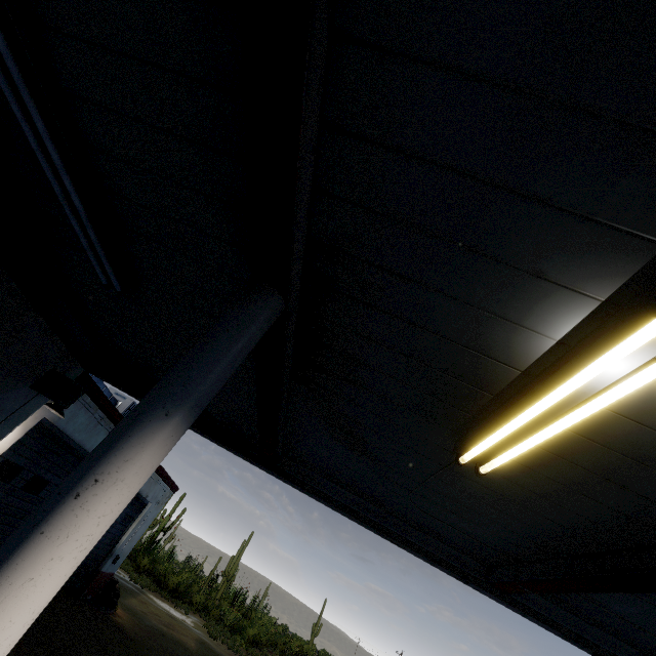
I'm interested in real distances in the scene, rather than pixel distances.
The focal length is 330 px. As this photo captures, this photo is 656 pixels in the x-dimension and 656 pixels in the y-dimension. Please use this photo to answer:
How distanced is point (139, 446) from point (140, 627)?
17391 mm

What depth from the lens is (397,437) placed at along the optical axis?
3328 mm

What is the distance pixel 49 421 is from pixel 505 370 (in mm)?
8735

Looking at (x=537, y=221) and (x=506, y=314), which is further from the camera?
(x=506, y=314)

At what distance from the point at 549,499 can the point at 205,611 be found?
3748cm

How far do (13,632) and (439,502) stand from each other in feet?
12.7

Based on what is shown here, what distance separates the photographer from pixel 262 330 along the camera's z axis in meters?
2.13

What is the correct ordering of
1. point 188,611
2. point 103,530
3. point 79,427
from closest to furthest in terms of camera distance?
point 103,530
point 79,427
point 188,611

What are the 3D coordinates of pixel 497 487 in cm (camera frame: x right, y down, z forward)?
(163, 153, 315)

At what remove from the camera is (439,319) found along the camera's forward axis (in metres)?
2.09

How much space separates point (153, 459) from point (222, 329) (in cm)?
76

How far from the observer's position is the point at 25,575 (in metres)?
1.17

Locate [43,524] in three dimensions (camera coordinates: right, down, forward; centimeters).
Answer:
(-109, 75, 125)

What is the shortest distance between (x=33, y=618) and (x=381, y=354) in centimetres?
219

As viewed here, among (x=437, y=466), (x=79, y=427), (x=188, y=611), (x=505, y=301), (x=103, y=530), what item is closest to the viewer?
(x=103, y=530)

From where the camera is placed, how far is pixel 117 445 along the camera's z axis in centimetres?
147

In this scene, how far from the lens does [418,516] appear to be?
4551mm

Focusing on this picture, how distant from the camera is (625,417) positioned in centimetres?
198

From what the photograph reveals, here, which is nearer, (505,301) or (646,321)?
(646,321)

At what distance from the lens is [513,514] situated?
3.38m

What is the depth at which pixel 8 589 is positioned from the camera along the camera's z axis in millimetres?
1137

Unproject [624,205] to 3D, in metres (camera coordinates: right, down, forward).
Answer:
(1.18, -0.49, 1.31)
